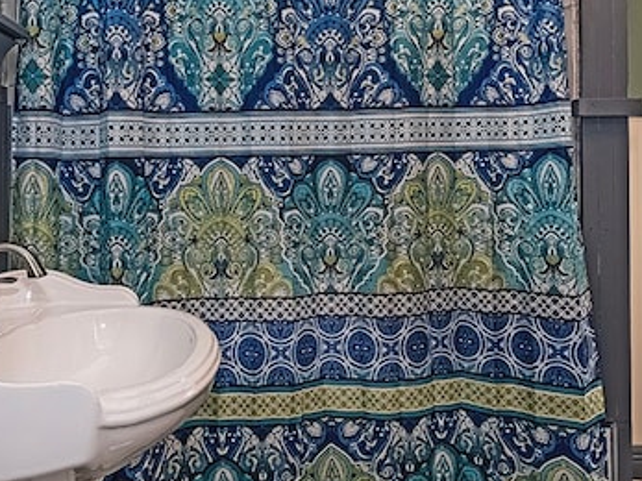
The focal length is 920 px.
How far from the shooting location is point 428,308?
2151 millimetres

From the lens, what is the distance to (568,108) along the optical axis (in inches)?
79.5

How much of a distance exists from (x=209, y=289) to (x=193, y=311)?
0.20ft

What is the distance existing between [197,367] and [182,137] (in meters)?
0.91

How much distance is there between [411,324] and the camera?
7.01 ft

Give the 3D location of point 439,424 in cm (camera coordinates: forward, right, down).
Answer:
(216, 28, 43)

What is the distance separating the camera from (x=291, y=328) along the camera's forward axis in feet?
6.90

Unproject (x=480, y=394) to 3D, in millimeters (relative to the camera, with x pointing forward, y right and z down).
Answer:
(2141, 369, 356)

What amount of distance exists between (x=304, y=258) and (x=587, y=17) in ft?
2.79

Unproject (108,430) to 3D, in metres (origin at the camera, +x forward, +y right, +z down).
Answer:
(1.08, -0.24, 0.22)

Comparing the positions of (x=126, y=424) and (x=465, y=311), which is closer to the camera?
(x=126, y=424)

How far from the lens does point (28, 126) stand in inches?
78.4

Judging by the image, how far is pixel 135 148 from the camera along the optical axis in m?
2.01

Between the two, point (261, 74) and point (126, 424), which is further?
point (261, 74)

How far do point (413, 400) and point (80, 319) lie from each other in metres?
0.84

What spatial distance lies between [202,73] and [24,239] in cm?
52

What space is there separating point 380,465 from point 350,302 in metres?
0.38

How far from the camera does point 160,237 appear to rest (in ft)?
6.72

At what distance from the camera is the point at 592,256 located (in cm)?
209

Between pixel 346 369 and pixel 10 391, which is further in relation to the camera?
pixel 346 369

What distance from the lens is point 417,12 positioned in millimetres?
2049
